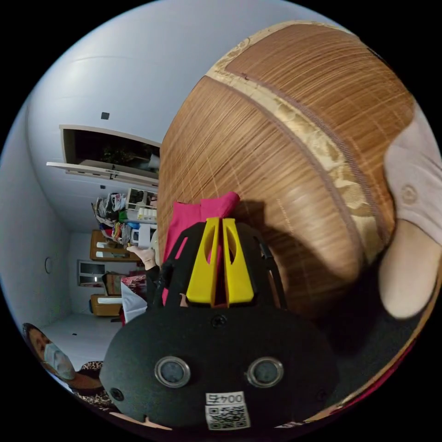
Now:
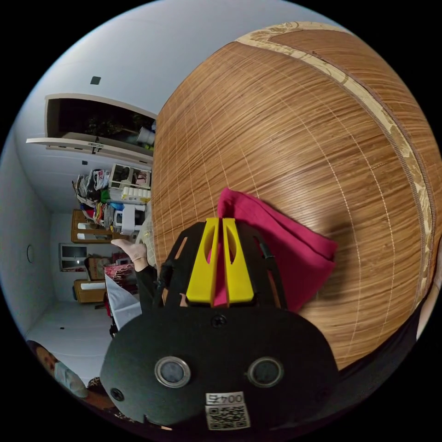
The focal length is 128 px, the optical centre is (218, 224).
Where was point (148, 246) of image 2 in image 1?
[157, 250]
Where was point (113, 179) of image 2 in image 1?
[129, 201]
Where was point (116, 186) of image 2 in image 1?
[132, 207]
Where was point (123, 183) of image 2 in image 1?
[138, 205]
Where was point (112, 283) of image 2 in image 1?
[127, 289]
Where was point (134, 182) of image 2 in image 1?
[148, 204]
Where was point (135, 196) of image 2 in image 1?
[149, 216]
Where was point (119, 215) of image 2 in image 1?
[136, 233]
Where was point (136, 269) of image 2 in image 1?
[146, 269]
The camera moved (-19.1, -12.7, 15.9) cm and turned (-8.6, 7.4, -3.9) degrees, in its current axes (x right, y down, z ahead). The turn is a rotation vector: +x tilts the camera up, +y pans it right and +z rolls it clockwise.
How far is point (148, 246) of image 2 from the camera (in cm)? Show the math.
In image 1: (157, 250)
Lens distortion: too large to triangulate
Depth by eye: about 87.4 cm
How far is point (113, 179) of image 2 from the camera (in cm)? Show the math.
In image 1: (129, 201)
Lens distortion: too large to triangulate
Depth by eye: about 206.4 cm
